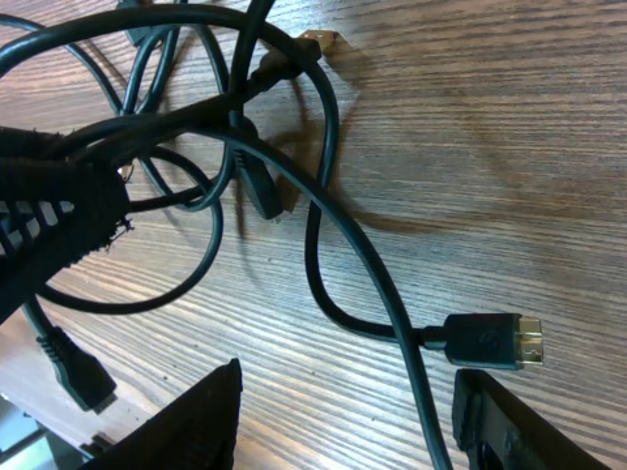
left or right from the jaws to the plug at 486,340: Right.
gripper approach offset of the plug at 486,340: 2.4 centimetres.
